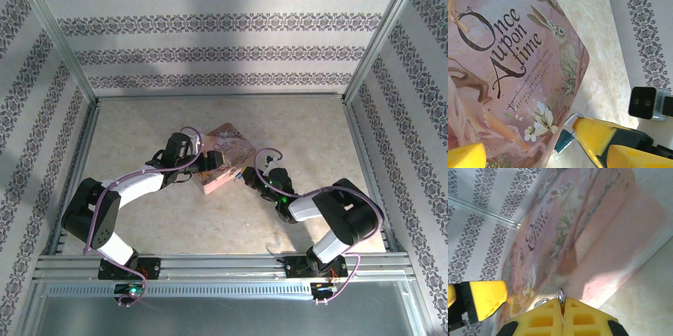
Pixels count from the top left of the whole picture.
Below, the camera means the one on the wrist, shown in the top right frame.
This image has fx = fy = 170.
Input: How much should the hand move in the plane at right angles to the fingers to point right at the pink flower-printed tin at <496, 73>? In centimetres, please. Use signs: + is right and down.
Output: -3.4, -3.3
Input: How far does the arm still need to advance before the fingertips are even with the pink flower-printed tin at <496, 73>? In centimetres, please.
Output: 3.9
